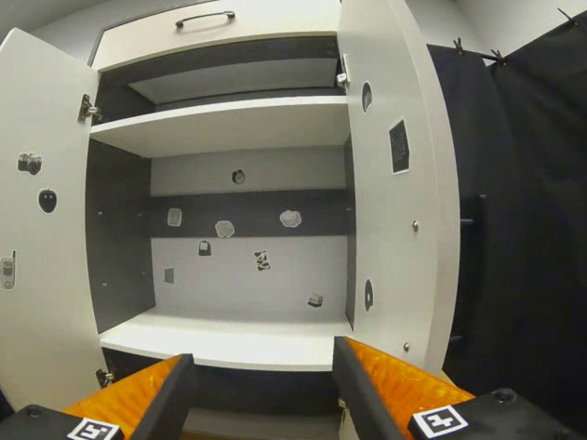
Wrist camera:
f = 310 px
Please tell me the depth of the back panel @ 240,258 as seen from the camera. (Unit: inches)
Approximately 27.7 in
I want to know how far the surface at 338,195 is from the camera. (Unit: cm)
Approximately 68.6 cm
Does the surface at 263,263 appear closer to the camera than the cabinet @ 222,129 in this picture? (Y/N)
N
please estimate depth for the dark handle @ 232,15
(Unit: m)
Approximately 0.416 m
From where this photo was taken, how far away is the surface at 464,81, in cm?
Approximately 84.8 cm
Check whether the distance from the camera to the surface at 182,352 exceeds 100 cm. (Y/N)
N
